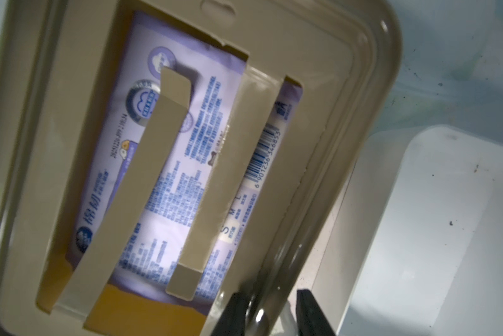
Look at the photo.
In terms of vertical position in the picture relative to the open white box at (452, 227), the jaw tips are further down.
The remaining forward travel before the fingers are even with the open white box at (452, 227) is 4 inches.
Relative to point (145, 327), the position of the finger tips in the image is higher.
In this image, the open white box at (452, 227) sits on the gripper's right.
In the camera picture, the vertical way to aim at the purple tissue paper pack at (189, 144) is up.
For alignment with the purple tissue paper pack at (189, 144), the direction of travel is left.
